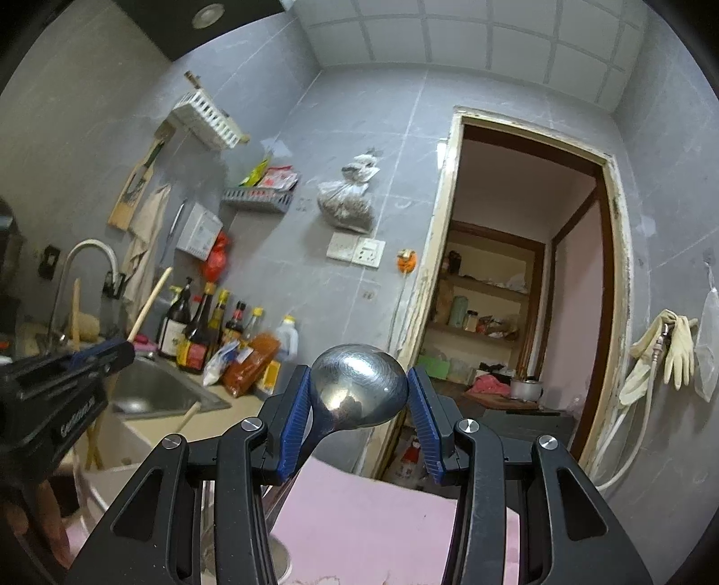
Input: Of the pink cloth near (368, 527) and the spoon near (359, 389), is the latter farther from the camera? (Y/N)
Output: N
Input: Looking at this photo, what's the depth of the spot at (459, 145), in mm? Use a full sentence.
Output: As far as I can tell, the spot at (459, 145) is 867 millimetres from the camera.
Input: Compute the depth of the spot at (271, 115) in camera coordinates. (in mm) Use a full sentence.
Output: The camera is separated from the spot at (271, 115) by 974 millimetres.
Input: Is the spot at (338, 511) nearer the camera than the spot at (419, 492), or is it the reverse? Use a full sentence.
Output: In the depth comparison of the spot at (338, 511) and the spot at (419, 492), the closer one is the spot at (338, 511).
